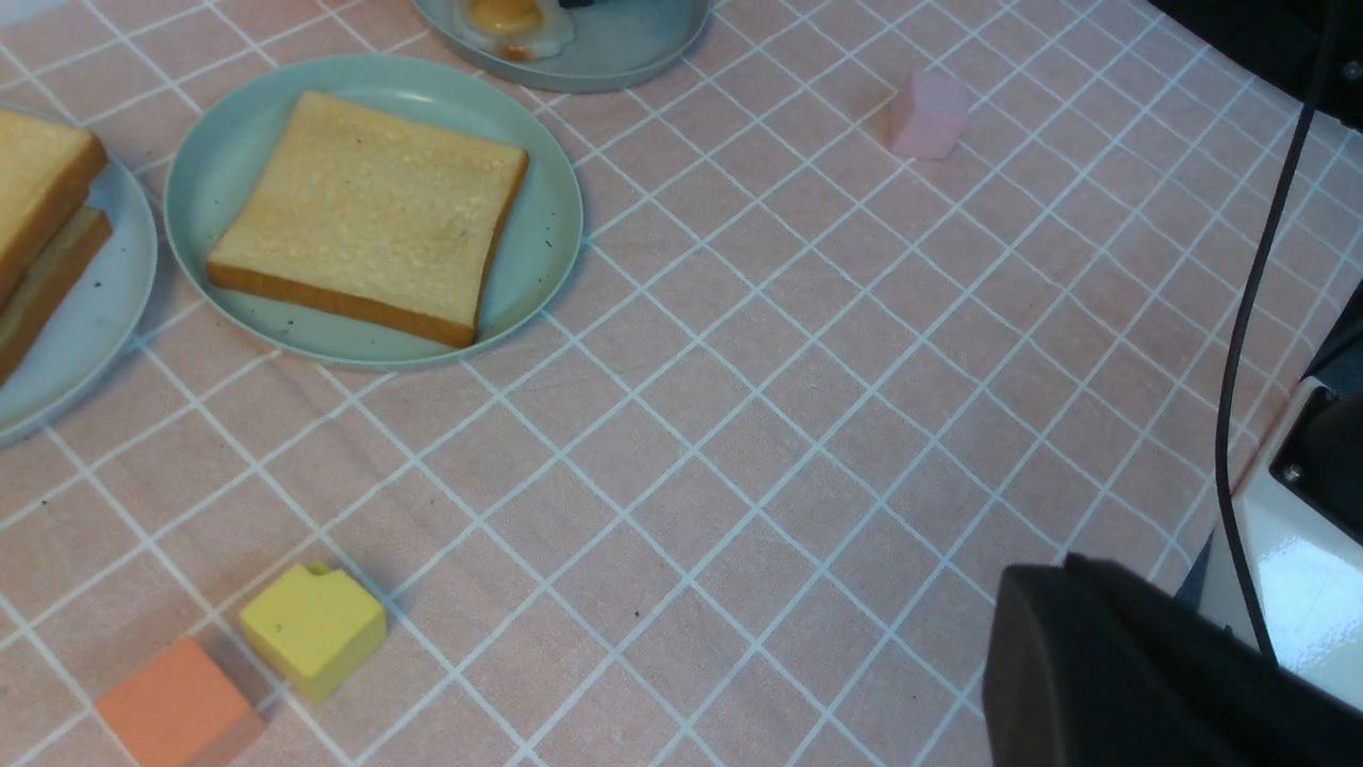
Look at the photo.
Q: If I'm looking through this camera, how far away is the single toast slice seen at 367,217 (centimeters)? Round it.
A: 47 cm
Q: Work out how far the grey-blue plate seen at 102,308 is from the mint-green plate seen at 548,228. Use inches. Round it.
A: 9 in
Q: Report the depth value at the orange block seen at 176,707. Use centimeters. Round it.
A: 33 cm
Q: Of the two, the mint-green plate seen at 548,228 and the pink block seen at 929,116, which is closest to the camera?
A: The mint-green plate
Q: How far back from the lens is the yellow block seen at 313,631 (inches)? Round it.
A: 14 in
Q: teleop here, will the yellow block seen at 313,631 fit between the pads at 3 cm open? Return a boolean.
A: False
